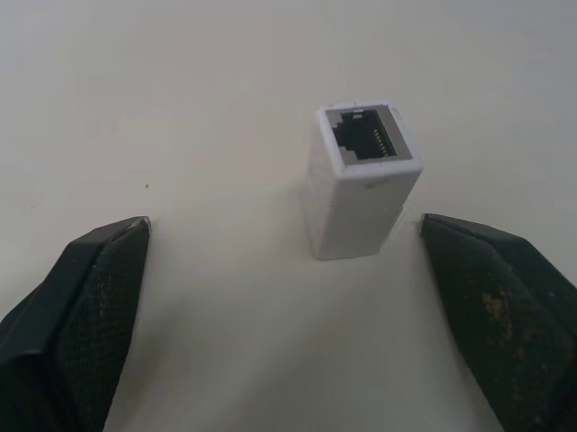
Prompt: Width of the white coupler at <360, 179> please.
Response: Around 2.6 cm

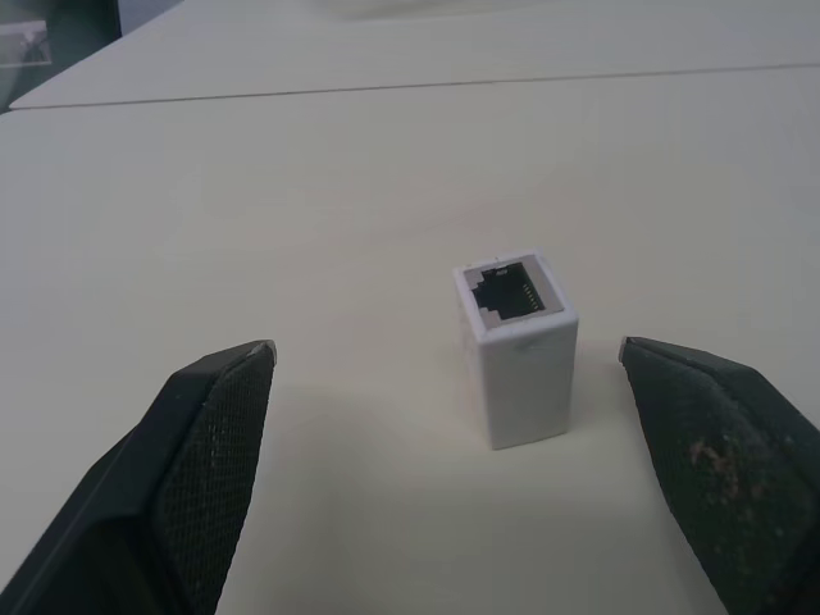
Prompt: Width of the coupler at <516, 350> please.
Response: Around 1.9 cm

